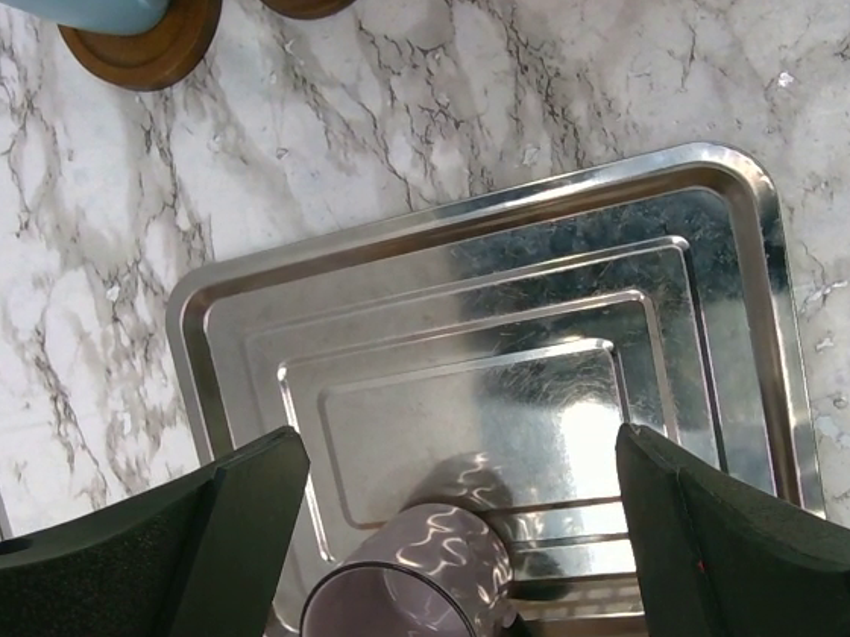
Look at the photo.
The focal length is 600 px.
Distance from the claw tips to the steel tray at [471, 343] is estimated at 0.182 m.
